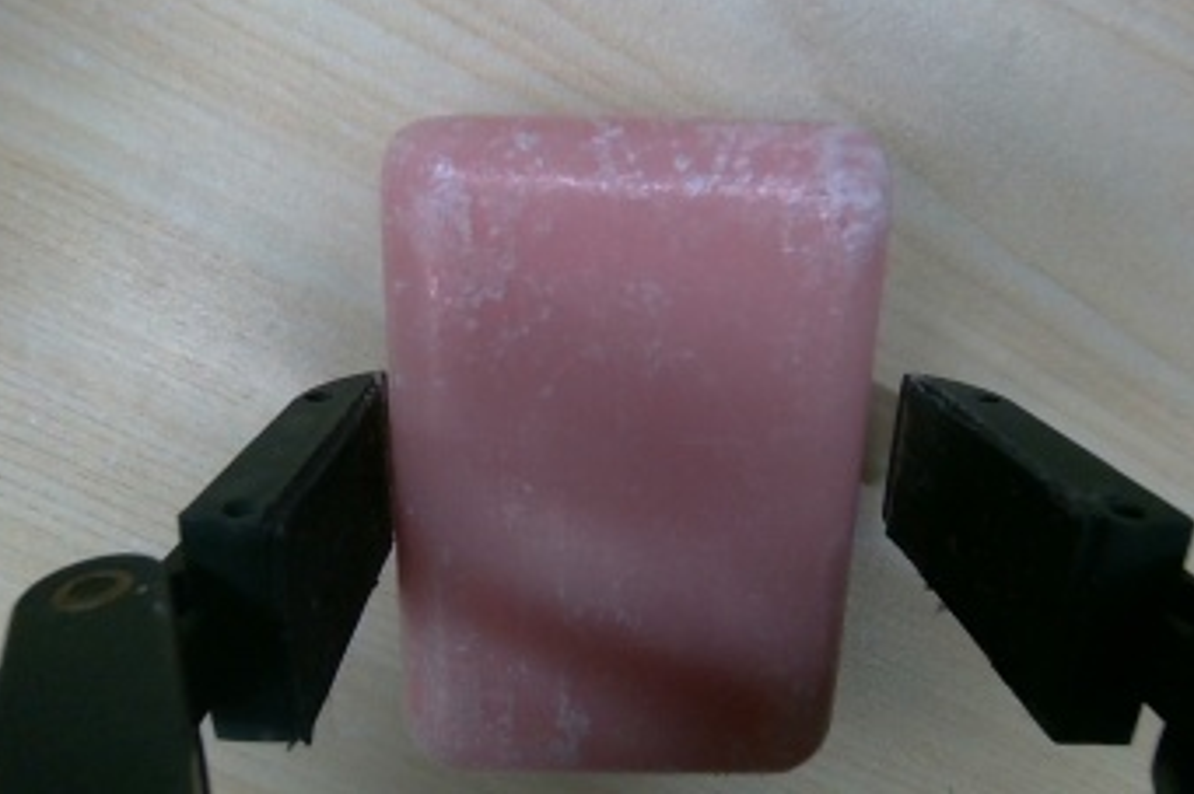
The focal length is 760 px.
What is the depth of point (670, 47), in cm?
10.0
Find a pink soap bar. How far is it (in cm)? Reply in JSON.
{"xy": [635, 260], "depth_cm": 6.5}
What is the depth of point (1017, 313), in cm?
10.8
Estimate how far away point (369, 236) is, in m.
0.106
